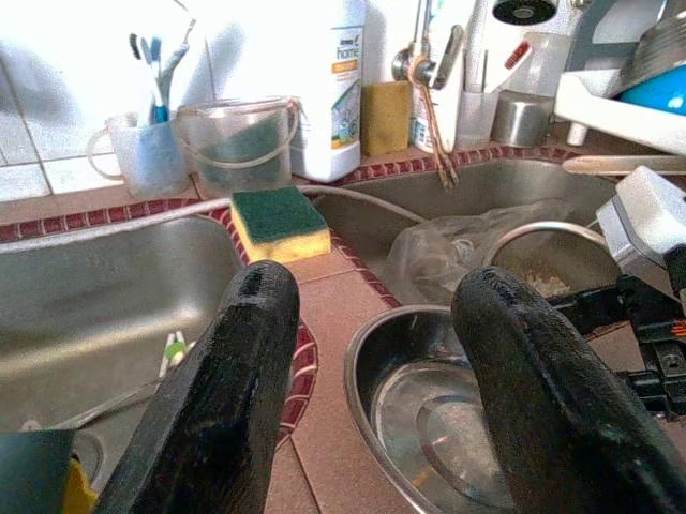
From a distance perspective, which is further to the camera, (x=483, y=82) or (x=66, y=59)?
(x=483, y=82)

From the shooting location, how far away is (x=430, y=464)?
0.20 meters

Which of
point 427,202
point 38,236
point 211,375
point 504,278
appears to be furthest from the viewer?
point 427,202

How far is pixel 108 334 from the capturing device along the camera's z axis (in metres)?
0.48

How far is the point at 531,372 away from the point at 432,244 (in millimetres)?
476

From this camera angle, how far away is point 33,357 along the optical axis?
17.81 inches

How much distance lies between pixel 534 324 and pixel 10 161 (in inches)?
21.35

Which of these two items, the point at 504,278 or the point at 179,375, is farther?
the point at 504,278

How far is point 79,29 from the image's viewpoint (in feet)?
1.37

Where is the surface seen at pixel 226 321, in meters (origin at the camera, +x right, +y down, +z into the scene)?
(-0.020, 0.011, 0.071)

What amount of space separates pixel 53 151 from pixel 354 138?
326mm

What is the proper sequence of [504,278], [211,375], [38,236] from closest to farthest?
[211,375] < [504,278] < [38,236]

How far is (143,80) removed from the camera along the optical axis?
15.61 inches

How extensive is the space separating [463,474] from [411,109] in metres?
0.50

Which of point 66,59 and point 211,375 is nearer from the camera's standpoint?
point 211,375

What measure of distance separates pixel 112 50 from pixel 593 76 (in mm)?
627

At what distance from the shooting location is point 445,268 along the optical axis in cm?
52.6

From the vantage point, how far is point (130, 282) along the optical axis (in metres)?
0.47

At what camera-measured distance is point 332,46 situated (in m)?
0.43

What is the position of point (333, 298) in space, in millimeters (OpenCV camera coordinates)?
(-11, 33, 318)

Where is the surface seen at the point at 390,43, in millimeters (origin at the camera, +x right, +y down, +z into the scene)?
(54, -273, 559)

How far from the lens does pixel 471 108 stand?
58.7 cm

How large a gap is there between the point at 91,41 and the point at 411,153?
38.7 centimetres
